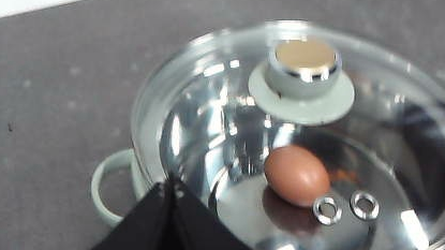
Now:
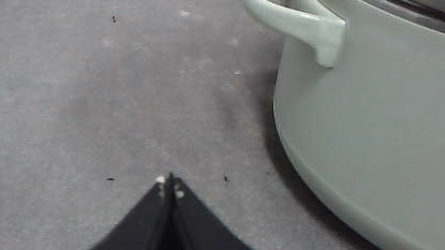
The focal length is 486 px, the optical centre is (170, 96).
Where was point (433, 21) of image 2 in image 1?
hidden
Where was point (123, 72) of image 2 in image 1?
[26, 194]
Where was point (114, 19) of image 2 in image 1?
[10, 128]
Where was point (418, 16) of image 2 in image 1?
hidden
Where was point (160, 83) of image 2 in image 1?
[58, 200]
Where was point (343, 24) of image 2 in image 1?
hidden
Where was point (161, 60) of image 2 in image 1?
[57, 172]
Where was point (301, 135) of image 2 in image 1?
out of view
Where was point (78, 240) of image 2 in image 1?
out of view
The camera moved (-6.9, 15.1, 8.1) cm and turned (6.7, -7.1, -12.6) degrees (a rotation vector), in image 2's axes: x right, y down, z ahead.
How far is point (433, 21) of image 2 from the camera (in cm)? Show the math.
In image 1: hidden, so can't triangulate
Depth by eye ≈ 18.4 cm
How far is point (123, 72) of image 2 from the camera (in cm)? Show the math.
In image 1: (26, 194)
Lens distortion: small
Without the rotation = (26, 194) rotated by (-6.7, 7.1, 12.6) degrees = (62, 223)
Shift in y = 223 - 72 = 151 px
Pixels from centre = 223 - 96 = 127 px
Depth = (focal length * move down - pixels from centre * move ahead) / shift = (486 * 15.1 - 127 * 8.1) / 151 = (7338.6 - 1028.7) / 151 = 6309.9 / 151 = 41.8 cm
